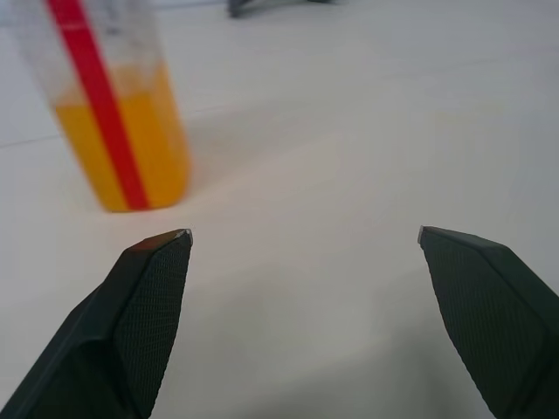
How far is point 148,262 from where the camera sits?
0.237ft

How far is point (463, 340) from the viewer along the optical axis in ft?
0.260

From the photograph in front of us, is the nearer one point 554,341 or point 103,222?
point 554,341

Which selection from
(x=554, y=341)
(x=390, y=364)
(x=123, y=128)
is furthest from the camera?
(x=123, y=128)

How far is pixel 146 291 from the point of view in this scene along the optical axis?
6.9 cm

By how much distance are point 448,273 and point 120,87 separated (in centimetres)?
13.9

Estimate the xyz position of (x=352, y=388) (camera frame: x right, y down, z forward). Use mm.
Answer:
(23, 55, 105)

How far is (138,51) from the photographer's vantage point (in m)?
0.142

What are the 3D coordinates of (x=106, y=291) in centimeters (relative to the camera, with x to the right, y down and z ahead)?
(-3.3, 1.5, 6.5)

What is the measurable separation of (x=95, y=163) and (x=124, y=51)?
0.053 metres

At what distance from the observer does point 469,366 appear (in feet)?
0.251

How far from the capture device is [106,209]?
17.6 centimetres

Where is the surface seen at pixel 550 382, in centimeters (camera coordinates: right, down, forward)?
(4.6, 2.9, 5.7)

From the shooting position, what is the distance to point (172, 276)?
8.5cm

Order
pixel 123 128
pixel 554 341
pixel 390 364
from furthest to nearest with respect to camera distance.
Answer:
pixel 123 128 → pixel 390 364 → pixel 554 341

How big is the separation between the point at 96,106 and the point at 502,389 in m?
0.162

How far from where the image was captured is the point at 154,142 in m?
0.159

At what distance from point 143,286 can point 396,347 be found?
0.082 metres

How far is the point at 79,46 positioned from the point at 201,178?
89 mm

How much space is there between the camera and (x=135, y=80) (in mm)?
143

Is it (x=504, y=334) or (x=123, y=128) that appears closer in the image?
(x=504, y=334)

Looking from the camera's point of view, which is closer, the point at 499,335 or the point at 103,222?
the point at 499,335
